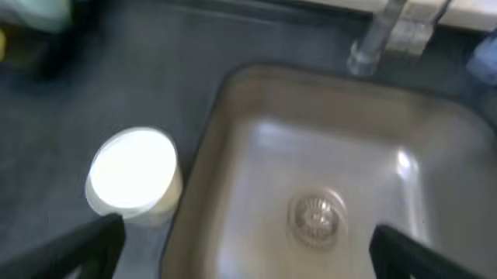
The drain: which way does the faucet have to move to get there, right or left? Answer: left
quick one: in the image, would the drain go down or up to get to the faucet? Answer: up
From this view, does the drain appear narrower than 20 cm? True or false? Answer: true
